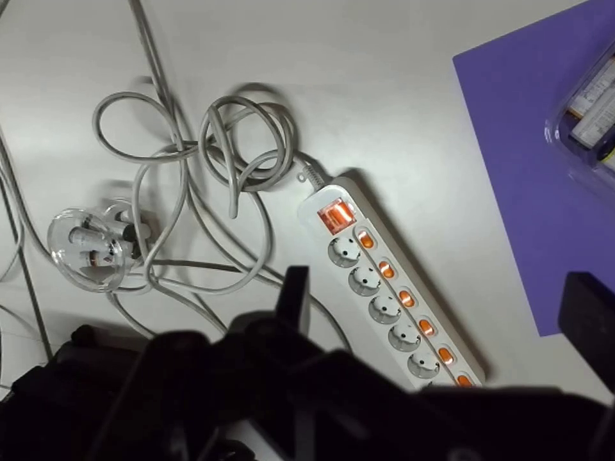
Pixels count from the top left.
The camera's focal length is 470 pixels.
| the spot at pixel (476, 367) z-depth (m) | 0.54 |
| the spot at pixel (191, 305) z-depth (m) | 0.69 |
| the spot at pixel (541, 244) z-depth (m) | 0.49 |
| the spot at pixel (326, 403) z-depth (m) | 0.09 |
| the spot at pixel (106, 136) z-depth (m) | 0.64 |
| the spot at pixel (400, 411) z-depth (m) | 0.08 |
